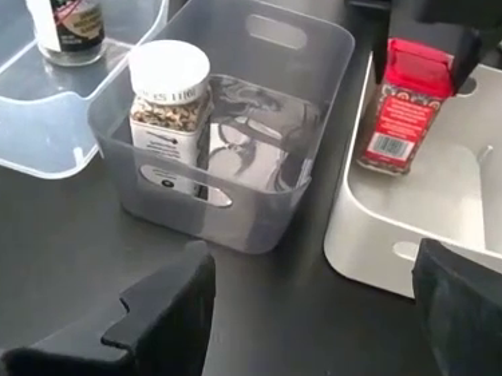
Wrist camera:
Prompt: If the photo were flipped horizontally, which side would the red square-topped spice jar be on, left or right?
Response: Left

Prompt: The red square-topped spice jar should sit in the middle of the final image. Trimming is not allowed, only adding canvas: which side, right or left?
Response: Right

